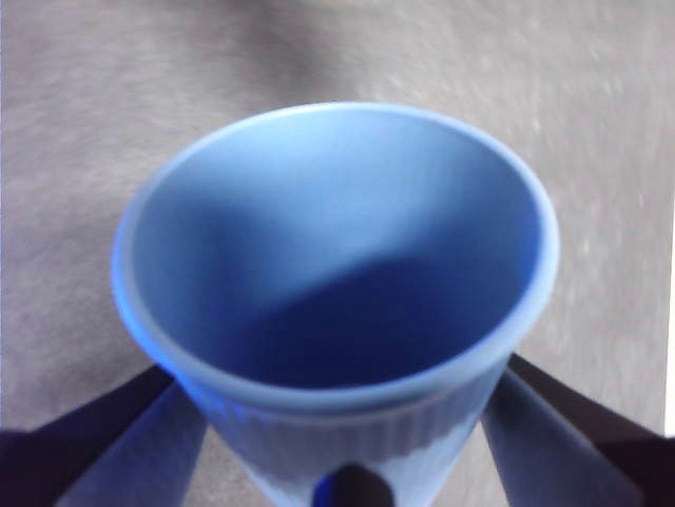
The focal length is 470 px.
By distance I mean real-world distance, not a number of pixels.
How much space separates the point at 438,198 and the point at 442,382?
5.7cm

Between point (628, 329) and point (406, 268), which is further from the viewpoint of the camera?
point (628, 329)

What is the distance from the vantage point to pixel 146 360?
190 mm

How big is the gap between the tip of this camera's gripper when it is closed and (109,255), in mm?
99

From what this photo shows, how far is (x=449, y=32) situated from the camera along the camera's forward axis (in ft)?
0.950

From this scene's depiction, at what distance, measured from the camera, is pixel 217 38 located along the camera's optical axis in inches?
7.57

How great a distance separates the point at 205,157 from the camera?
0.095m

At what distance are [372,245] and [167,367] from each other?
72 millimetres

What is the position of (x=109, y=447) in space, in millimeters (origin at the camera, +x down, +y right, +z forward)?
(23, -28, 56)

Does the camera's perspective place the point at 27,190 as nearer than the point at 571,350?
Yes

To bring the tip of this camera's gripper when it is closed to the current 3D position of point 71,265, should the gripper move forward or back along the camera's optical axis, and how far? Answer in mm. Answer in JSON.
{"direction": "forward", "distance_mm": 34}

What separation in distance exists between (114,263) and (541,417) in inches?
2.88

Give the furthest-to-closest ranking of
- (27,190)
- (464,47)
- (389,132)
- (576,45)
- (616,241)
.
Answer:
(616,241), (576,45), (464,47), (27,190), (389,132)

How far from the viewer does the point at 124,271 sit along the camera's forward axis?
0.071 m

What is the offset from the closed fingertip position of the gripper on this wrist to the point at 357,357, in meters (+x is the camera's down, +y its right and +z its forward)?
(0.007, 0.004, 0.016)

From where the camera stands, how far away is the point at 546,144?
389 mm

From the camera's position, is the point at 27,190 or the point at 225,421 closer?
the point at 225,421

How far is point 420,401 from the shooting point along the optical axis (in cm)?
6.0

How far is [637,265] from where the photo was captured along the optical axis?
0.572 meters

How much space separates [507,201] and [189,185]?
0.201ft

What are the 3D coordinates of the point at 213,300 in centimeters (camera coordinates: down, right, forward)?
(1.1, -2.9, 10.5)

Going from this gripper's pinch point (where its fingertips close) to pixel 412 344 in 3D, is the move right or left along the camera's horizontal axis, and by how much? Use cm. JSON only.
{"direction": "right", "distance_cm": 2.0}

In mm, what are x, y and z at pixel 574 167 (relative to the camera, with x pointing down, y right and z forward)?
(-76, 204, 428)

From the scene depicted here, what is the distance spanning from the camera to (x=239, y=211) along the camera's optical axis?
0.107m

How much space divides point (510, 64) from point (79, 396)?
328 mm

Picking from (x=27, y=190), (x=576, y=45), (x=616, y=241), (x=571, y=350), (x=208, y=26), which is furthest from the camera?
(x=616, y=241)

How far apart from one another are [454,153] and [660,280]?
0.676 meters
